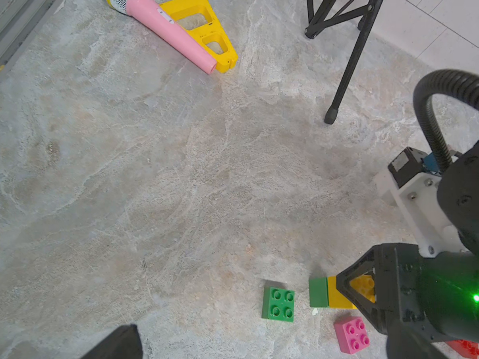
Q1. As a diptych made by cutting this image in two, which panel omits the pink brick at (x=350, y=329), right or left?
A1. left

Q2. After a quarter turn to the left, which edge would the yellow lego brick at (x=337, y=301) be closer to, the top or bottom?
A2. top

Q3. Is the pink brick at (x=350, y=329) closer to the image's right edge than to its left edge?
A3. yes

